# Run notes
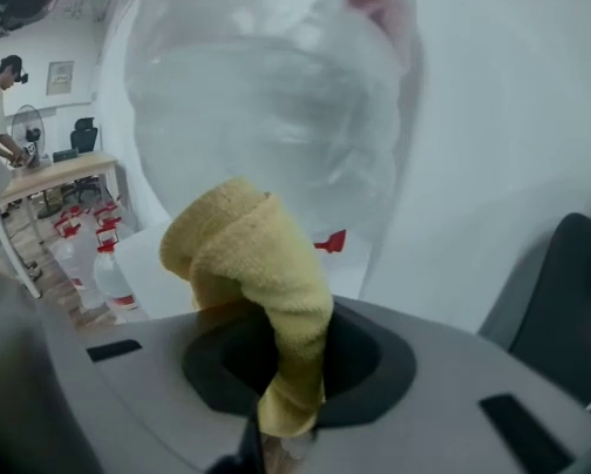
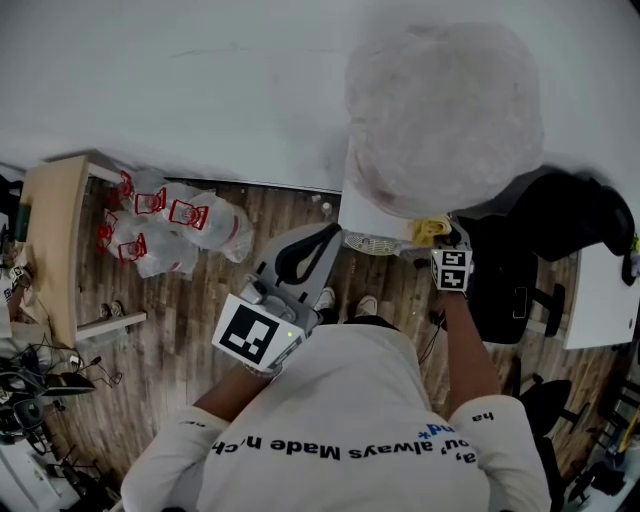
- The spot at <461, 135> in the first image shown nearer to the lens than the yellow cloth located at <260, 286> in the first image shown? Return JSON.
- {"answer": false}
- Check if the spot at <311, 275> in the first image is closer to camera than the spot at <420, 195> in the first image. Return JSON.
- {"answer": true}
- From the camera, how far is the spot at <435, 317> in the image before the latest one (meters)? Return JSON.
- {"answer_m": 0.282}
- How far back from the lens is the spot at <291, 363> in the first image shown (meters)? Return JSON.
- {"answer_m": 0.092}
